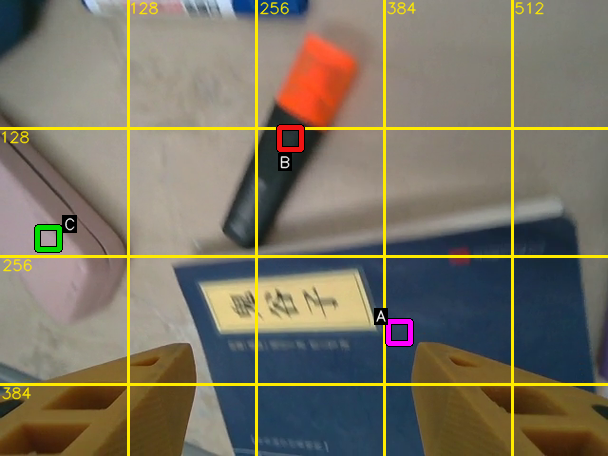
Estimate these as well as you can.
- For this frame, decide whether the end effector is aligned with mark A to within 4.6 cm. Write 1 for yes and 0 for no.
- 0
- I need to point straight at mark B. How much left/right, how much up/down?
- 0.7 cm to the left and 3.1 cm up
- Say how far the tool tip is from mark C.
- roughly 21.1 cm
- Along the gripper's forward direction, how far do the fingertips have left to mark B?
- roughly 10.1 cm
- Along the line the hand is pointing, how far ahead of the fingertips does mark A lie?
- roughly 5.9 cm
